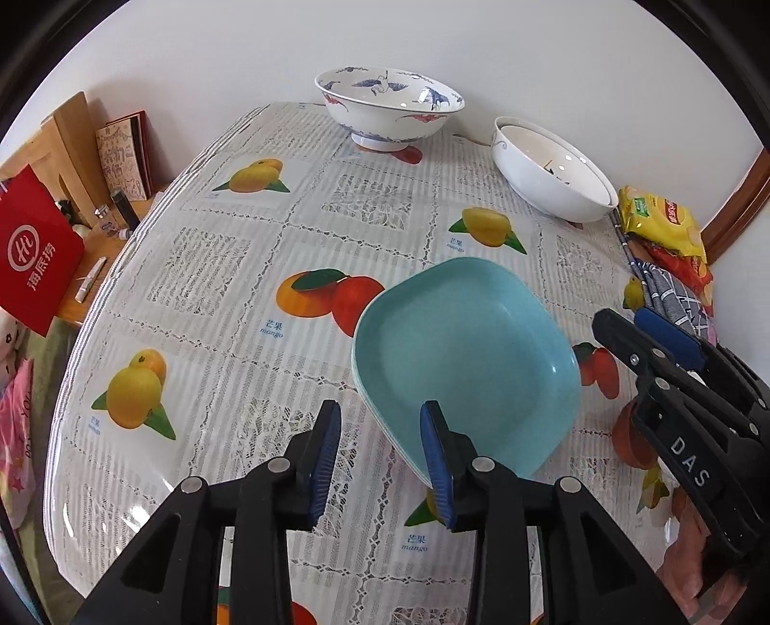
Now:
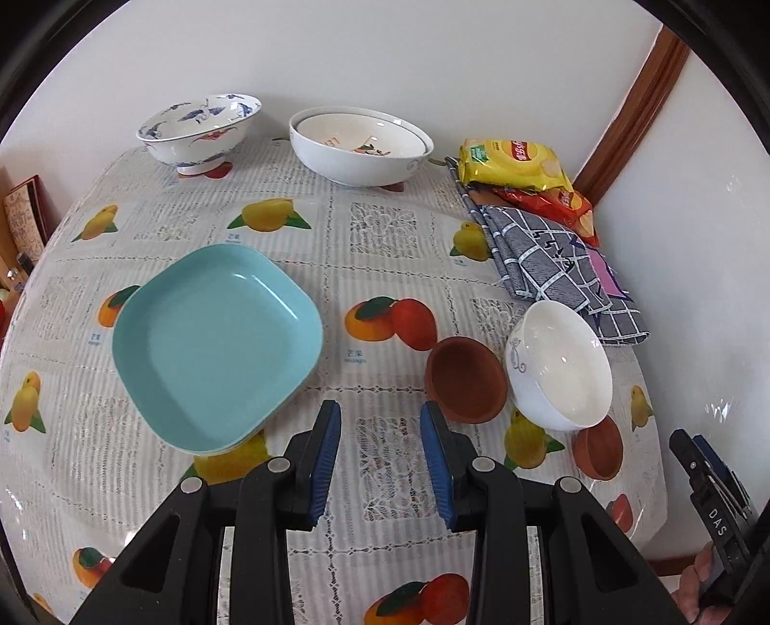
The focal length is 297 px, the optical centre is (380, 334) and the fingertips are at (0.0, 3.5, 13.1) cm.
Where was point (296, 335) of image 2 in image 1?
[551, 373]
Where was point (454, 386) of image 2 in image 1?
[641, 438]
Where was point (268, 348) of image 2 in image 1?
[520, 384]
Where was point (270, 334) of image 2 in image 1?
[522, 369]
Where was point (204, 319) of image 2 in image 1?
[454, 341]
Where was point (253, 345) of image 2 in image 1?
[507, 379]
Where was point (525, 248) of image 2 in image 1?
[678, 317]
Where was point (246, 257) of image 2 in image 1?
[506, 282]
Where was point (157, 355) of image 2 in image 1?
[393, 370]
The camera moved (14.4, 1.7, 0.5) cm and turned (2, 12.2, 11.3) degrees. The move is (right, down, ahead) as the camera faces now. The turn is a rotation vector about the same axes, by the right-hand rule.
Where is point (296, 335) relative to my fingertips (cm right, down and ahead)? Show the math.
Same point in image 1: (551, 373)
Lens distortion: too large to triangulate
Estimated depth: about 21.0 cm
Right of the camera: about -6.1 cm
Down from the camera: about 0.0 cm
From the fingertips = (right, down, depth) - fingertips = (-6.1, 0.0, 21.0) - (0.0, 3.5, 13.1) = (-6.1, -3.5, 7.9) cm
Is that point where the fingertips would close? no
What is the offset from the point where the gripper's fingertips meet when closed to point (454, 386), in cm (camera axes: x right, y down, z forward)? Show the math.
Same point in image 1: (641, 438)
Lens distortion: too large to triangulate
Estimated depth: about 22.6 cm
Right of the camera: about 5.8 cm
Down from the camera: about 4.0 cm
From the fingertips = (right, down, depth) - fingertips = (5.8, 4.0, 22.6) - (0.0, 3.5, 13.1) = (5.8, 0.5, 9.5) cm
Is that point where the fingertips would close? no
